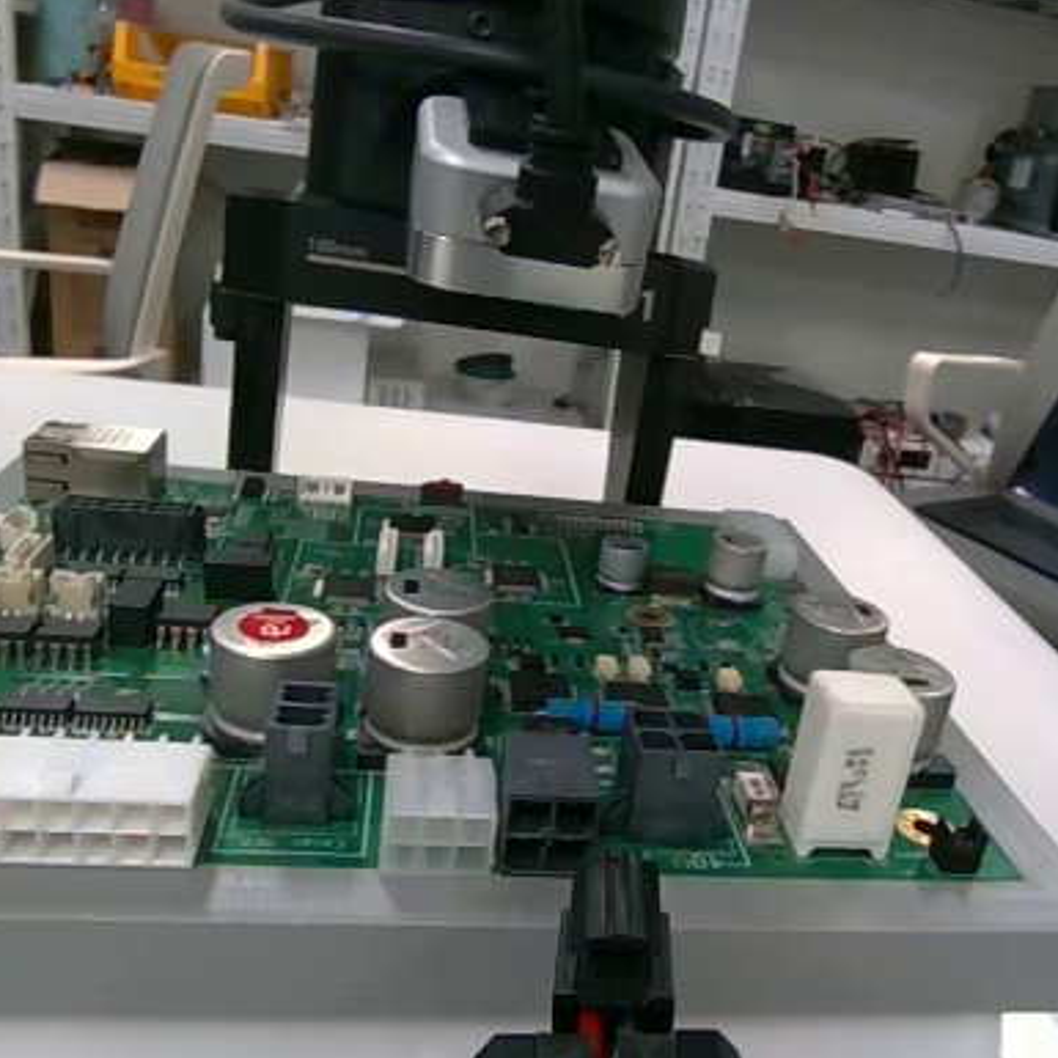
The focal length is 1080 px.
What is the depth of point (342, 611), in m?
0.209
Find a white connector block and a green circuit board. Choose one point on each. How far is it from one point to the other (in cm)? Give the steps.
White connector block: at (155, 806), depth ~ 13.1 cm
Green circuit board: at (548, 603), depth ~ 22.6 cm
Difference in the image plane ~ 4.7 cm
Depth difference = 22.6 - 13.1 = 9.5 cm
Distance = sqrt(difference in the image plane**2 + depth difference**2) = sqrt(4.7**2 + 9.5**2) = 10.6 cm
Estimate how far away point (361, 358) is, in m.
2.608
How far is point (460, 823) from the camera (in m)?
0.137
